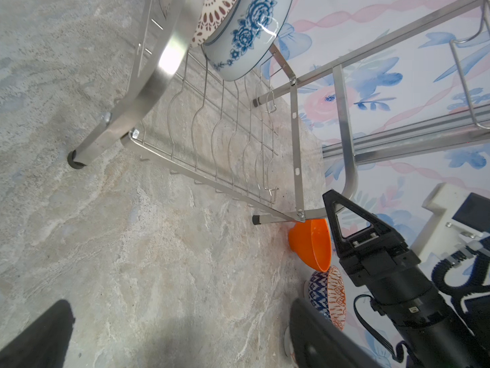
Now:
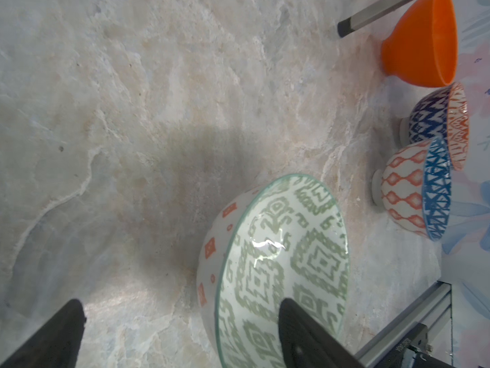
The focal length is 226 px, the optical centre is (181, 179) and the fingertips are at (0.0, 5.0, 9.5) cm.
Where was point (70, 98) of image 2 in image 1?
[92, 317]
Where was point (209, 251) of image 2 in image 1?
out of view
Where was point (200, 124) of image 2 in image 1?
[166, 318]
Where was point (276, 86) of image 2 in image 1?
[218, 278]
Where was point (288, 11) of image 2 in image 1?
[227, 227]
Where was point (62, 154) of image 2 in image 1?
[80, 358]
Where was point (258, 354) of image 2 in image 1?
out of view
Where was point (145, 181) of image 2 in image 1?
out of view
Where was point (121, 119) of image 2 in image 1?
[119, 325]
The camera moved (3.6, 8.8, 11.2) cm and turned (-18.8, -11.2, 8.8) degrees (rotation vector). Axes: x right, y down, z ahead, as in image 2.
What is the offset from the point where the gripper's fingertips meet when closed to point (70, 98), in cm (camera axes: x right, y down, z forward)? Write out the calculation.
Same point in image 1: (92, 317)
Lens distortion: small, but non-square pixels can throw off triangulation
Depth by eye ≈ 11.9 cm
Right of the camera ≈ -5.9 cm
Down from the camera ≈ -4.0 cm
From the fingertips = (right, down, depth) - fingertips = (-5.9, -4.0, 11.9) - (0.0, 5.0, 9.5) = (-5.9, -9.0, 2.4) cm
Between the fingers? no
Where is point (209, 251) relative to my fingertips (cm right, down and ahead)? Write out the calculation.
Same point in image 1: out of view, so can't triangulate
Depth by eye ≈ 12.2 cm
Right of the camera ≈ 1.5 cm
Down from the camera ≈ 3.6 cm
From the fingertips = (right, down, depth) - fingertips = (1.5, 3.6, 12.2) - (0.0, 5.0, 9.5) = (1.5, -1.4, 2.7) cm
Between the fingers? no
